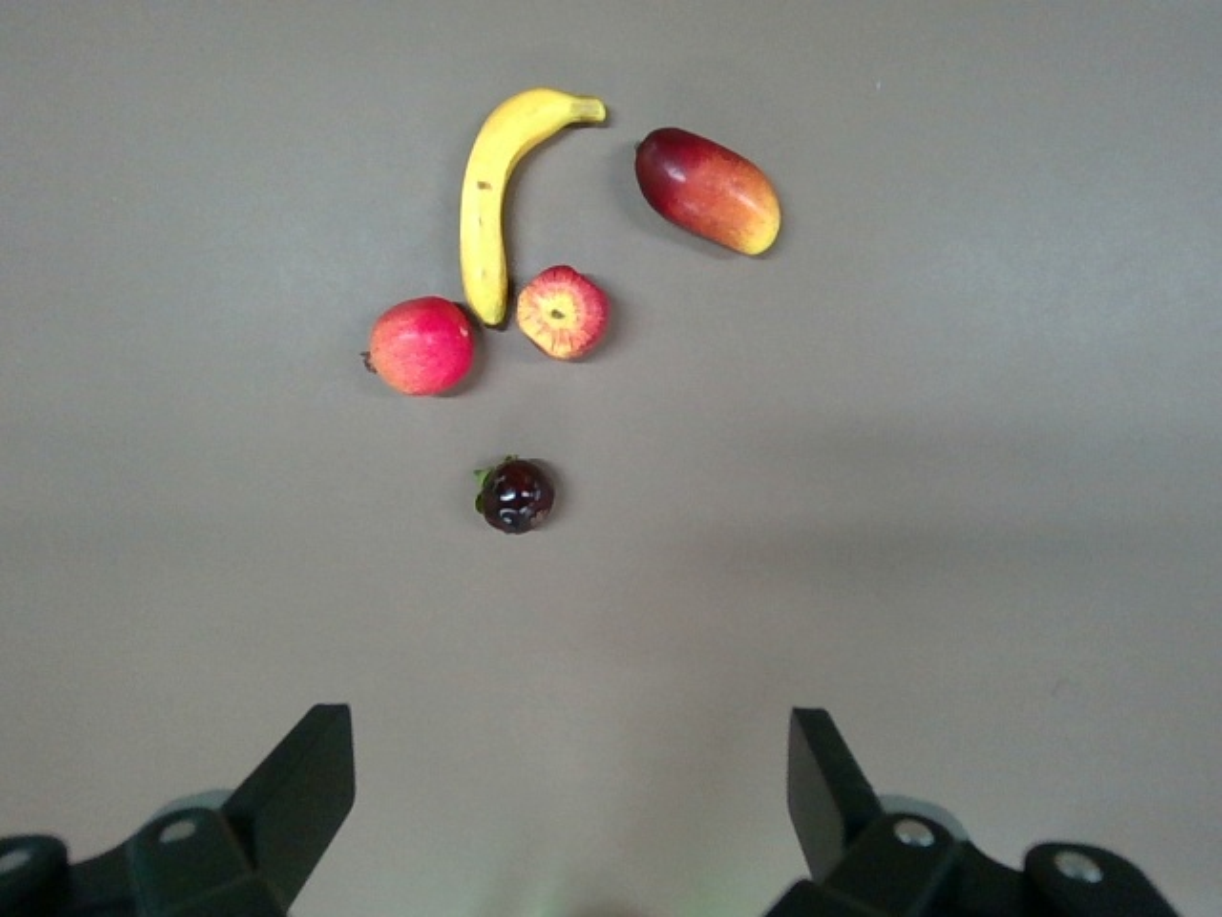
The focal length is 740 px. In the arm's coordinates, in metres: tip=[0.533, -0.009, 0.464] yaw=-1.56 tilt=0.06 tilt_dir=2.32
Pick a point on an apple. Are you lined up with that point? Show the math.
Apple: pixel (562, 312)
Going straight down, the gripper lands at: (630, 468)
Offset right in the image ≈ -0.047 m
Offset up in the image ≈ 0.127 m
Image right, in the arm's axes = (cos(yaw), sin(yaw)) = (cos(-1.56), sin(-1.56)) = (0.011, -1.000)
Image up, in the arm's axes = (-sin(yaw), cos(yaw)) = (1.000, 0.011)
Move = offset right × image right + offset up × image up = -0.047 × (0.011, -1.000) + 0.127 × (1.000, 0.011) = (0.126, 0.048) m
Goal = tip + move = (0.533, -0.009) + (0.126, 0.048) = (0.659, 0.039) m
Length of the move = √(0.126² + 0.048²) = 0.135 m
Lined up (within 0.02 m)? 0.135 ≥ 0.02, so no
